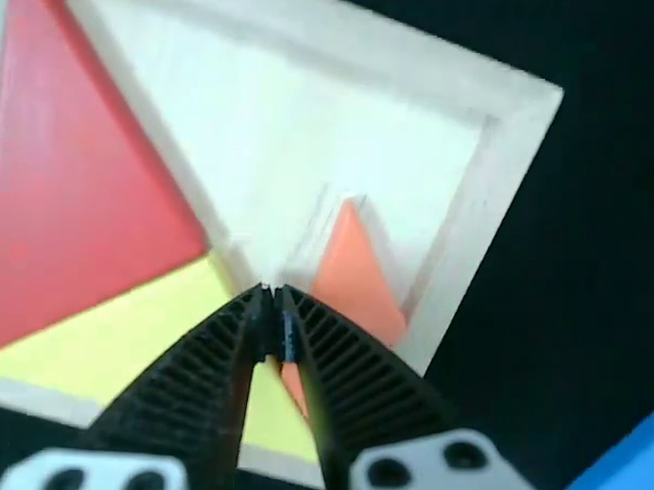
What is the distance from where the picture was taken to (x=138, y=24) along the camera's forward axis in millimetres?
105

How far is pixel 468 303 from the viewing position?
0.430 ft

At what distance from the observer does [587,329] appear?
135 mm

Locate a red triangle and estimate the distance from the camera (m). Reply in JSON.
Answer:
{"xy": [71, 199], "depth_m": 0.115}

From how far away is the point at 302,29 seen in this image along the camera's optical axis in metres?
0.10

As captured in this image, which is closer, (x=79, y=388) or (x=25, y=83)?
(x=25, y=83)

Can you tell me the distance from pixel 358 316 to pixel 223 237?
0.04 metres

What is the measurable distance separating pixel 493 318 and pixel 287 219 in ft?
0.20

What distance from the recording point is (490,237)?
0.400 feet

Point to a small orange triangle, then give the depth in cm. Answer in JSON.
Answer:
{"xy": [352, 274], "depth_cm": 12.4}

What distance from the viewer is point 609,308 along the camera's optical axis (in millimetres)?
133

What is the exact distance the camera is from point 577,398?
14.3cm

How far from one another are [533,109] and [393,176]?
3.4cm

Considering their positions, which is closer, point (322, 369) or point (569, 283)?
point (322, 369)

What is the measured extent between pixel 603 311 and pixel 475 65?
7.5 cm

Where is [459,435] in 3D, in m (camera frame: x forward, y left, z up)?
(0.080, -0.021, -0.030)

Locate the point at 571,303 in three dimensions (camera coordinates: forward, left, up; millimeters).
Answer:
(132, -64, -15)

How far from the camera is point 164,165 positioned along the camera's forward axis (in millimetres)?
115

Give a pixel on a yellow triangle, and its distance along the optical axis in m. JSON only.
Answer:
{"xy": [126, 340], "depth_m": 0.129}

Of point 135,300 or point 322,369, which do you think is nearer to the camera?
point 322,369
